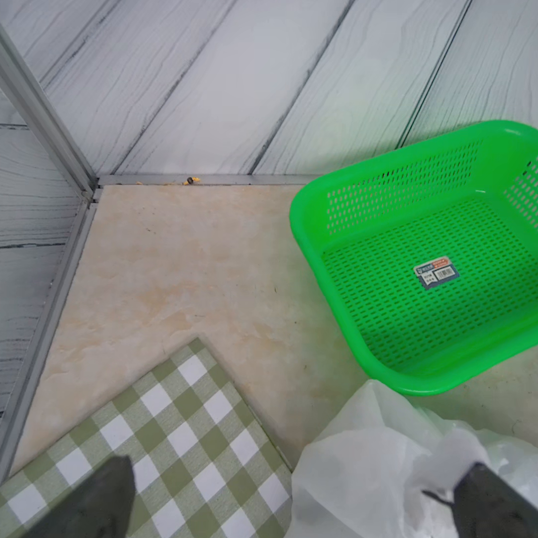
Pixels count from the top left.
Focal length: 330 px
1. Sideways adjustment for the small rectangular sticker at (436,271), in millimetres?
208 mm right
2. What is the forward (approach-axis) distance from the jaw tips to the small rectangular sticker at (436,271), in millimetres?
Approximately 338 mm
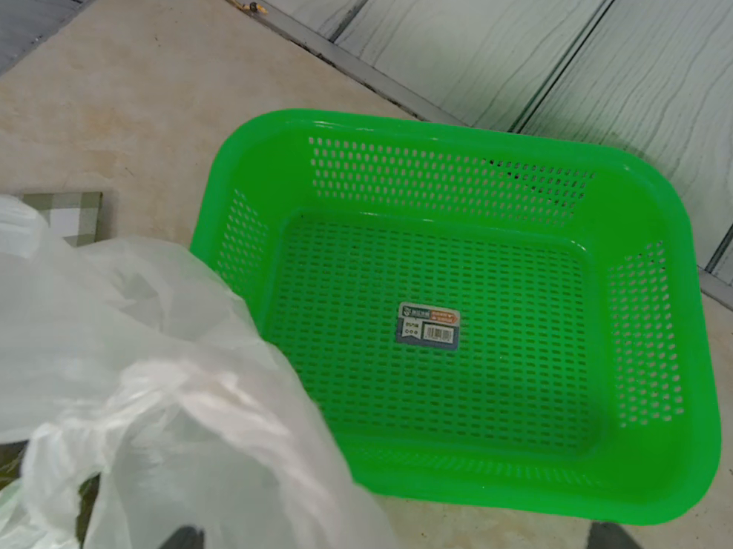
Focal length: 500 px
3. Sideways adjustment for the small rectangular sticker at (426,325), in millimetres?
20 mm right
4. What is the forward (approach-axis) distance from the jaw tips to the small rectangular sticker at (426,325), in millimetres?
Approximately 299 mm
